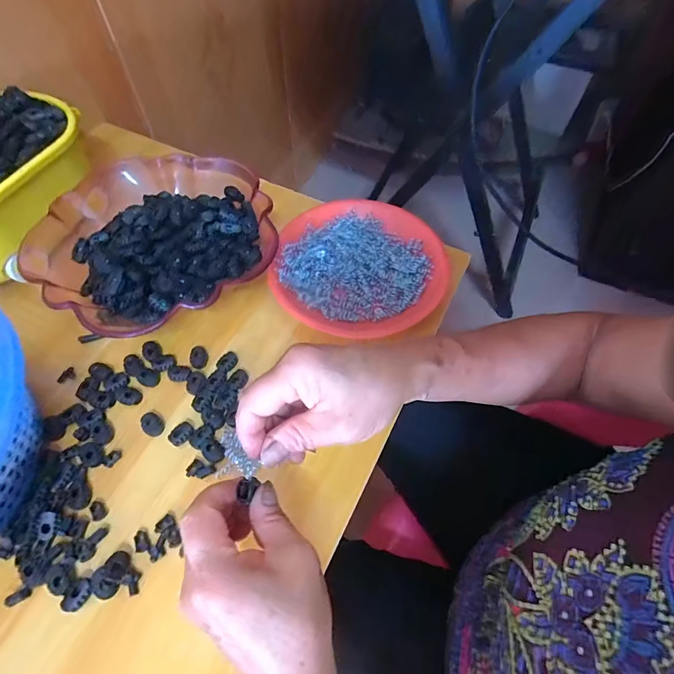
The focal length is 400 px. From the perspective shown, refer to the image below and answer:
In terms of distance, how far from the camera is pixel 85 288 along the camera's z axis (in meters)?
0.41

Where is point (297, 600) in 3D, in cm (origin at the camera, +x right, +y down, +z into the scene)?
(-2.0, 13.6, 20.8)

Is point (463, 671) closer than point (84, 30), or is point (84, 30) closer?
point (463, 671)

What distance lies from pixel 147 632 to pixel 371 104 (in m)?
1.25

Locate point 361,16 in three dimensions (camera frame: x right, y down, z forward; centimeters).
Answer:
(4.9, -64.5, 80.2)

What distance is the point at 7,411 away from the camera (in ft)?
0.93

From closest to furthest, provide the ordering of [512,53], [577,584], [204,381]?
[577,584]
[204,381]
[512,53]

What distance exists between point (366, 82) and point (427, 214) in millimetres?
390

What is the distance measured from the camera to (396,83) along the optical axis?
1.03 metres

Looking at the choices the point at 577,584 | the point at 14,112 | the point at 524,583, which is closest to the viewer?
the point at 577,584

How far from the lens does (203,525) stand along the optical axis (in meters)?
0.21

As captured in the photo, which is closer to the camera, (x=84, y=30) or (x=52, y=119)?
(x=52, y=119)

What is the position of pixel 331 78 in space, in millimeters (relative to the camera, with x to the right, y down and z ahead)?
(-15, -695, 1071)

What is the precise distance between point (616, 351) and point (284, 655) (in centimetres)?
30.5

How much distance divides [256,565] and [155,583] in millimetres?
147

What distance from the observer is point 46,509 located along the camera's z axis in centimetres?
32.2

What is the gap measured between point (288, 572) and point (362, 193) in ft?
4.96

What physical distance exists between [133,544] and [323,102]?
4.025ft

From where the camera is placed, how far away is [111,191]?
1.659ft

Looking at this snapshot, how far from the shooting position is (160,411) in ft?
1.23

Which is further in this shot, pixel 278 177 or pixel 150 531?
pixel 278 177

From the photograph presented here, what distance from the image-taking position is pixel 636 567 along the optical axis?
0.625 feet

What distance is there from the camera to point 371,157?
136.2 cm
